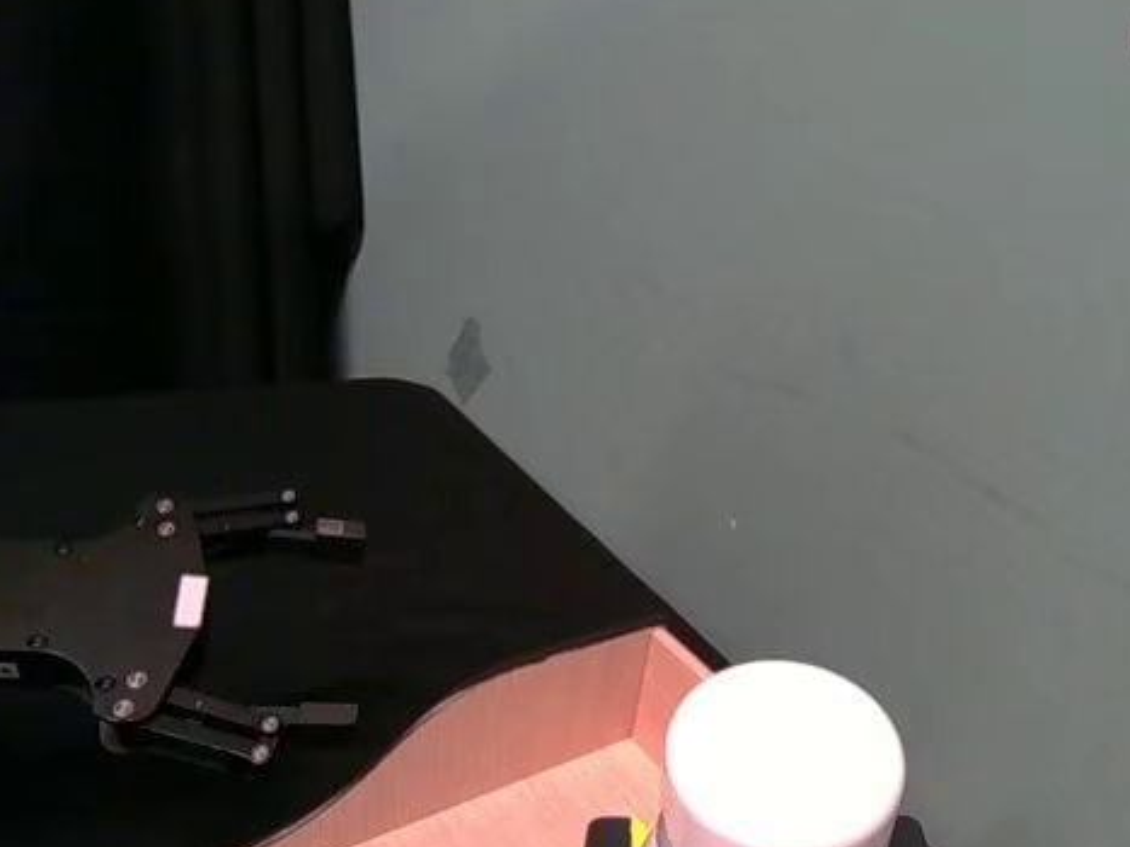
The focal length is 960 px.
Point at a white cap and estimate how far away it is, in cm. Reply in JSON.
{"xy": [782, 765], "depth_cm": 13.2}
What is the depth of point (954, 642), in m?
0.46
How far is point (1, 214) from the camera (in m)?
0.77
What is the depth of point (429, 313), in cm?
83.7
